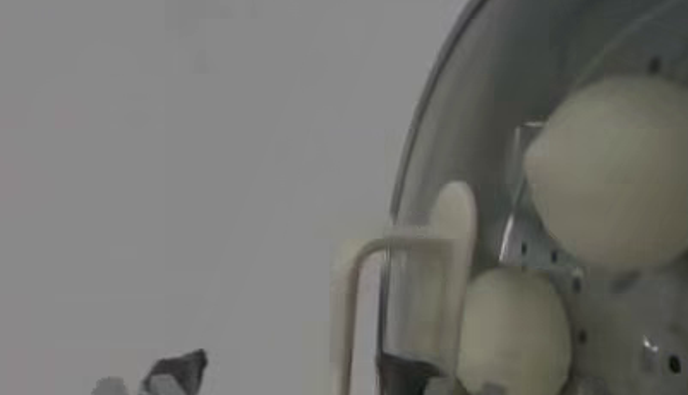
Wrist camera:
Q: Estimate the real-world distance between the spot at [584, 243] and the spot at [541, 323].
A: Around 2.6 in.
Q: How far away does the spot at [277, 40] sit from the point where this was shot?
A: Around 21.3 in.
Q: depth from camera for the spot at [656, 62]
A: Around 9.7 in.
Q: What's the z-distance of the spot at [206, 267] from the camera?
A: Around 21.3 in.
Q: How far off is the spot at [541, 323] from whoever took this picture?
A: Around 11.3 in.
Q: Given the spot at [651, 272] and the spot at [7, 289], return the one farther from the camera.
A: The spot at [7, 289].
Q: How much distance separates the camera from the spot at [584, 243]?
A: Around 9.4 in.
